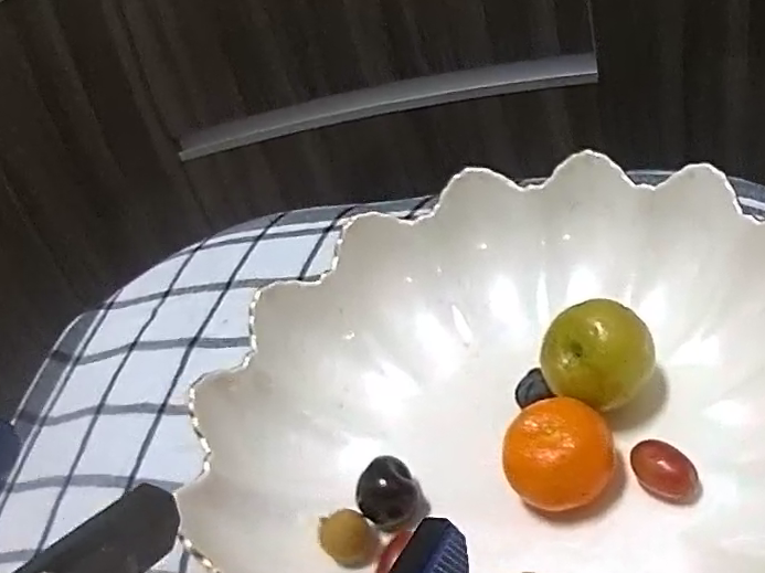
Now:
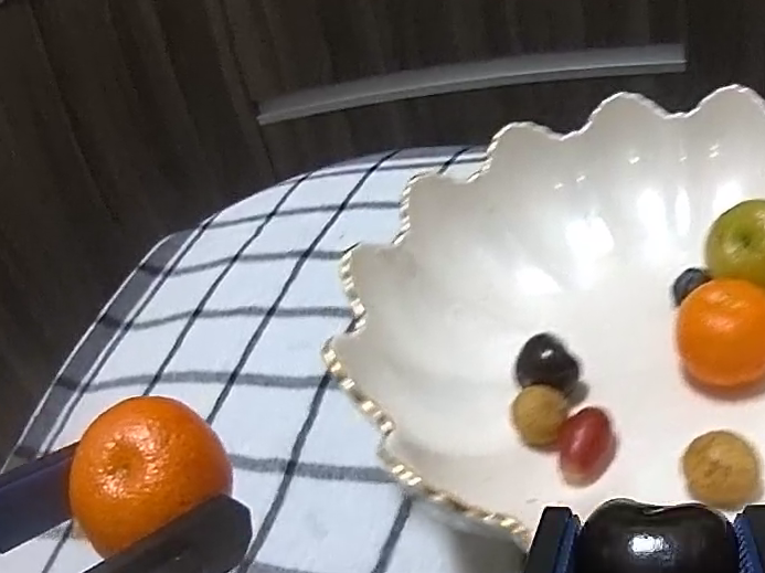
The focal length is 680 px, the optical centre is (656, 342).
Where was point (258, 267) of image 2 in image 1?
[153, 356]
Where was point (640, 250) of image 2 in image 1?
[497, 341]
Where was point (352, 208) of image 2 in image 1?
[237, 286]
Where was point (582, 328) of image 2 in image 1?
[427, 438]
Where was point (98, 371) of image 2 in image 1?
[20, 471]
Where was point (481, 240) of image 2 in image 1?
[333, 343]
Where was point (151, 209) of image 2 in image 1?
[89, 247]
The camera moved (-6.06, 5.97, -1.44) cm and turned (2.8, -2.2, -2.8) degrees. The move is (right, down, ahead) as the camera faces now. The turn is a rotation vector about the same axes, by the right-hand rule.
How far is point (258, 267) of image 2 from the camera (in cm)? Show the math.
Match in image 1: (153, 356)
Lens distortion: too large to triangulate
Depth by eye ≈ 37.9 cm
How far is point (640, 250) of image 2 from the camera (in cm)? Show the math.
Match in image 1: (497, 341)
Lens distortion: small
With the camera's turn undone = (497, 341) rotated by (-2.8, 2.2, 2.8) degrees = (524, 367)
Disparity in y = 367 - 250 = 117 px
Pixels from centre = 367 - 342 = 25 px
Depth = (focal length * move down - pixels from centre * move ahead) / disparity = (680 * 5.97 - 25 * (-1.44)) / 117 = (4059.6 - (-36)) / 117 = 4095.6 / 117 = 35.0 cm
